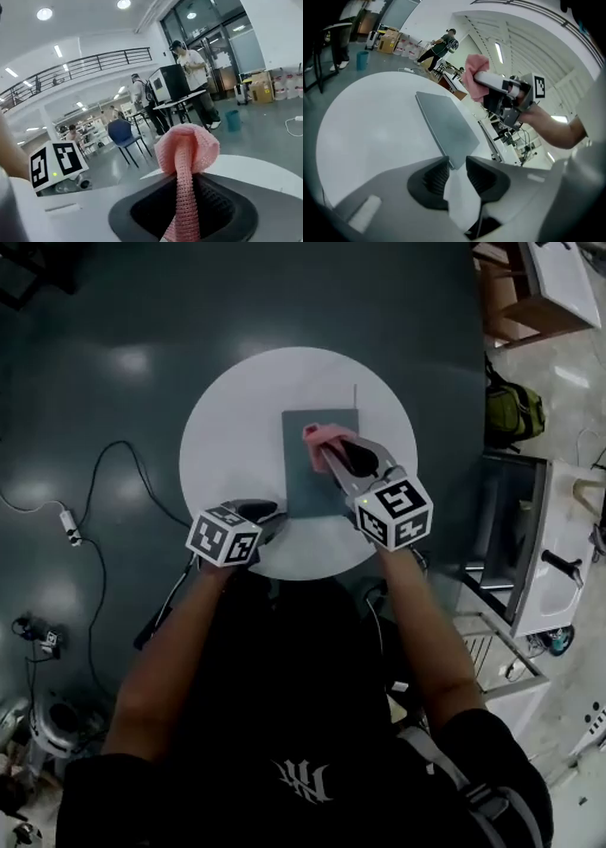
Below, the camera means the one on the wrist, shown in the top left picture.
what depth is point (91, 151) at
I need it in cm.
It's roughly 469.6cm from the lens.

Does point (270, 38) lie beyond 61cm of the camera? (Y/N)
Y.

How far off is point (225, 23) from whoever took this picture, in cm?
242.3cm.

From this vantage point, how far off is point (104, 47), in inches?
I'd say 189.6in.

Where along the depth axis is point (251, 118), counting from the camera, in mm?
I'd estimate 1539mm.

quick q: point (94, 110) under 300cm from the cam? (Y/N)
N.

